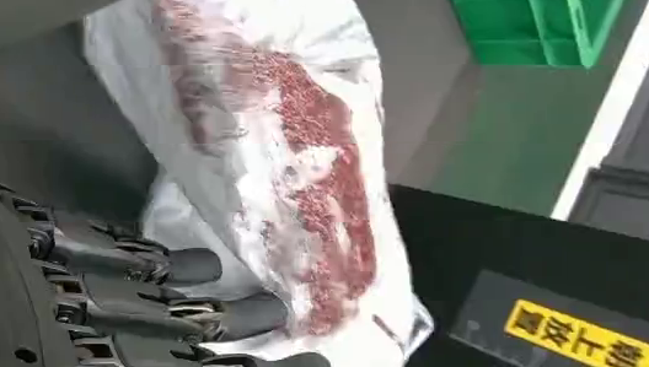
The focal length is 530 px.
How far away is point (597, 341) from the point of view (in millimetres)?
303

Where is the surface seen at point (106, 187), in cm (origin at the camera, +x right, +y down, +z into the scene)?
(-10.7, 0.2, 25.0)

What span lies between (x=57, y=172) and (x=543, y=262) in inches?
11.13

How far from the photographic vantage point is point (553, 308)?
1.058 feet

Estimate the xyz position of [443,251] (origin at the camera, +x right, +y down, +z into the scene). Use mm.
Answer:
(80, 47, 377)

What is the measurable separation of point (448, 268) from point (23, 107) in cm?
27.5

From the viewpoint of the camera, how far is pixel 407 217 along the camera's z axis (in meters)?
0.406

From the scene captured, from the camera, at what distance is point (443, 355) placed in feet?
1.105

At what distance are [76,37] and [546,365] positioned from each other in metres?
0.297

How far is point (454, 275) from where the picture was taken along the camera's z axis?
0.363m

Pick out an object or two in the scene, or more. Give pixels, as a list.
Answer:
- parcel (282, 122)

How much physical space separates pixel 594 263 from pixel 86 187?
285 mm

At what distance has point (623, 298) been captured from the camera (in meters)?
0.309

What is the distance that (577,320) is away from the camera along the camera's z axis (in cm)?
31.3

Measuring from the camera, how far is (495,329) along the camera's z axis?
0.331 metres
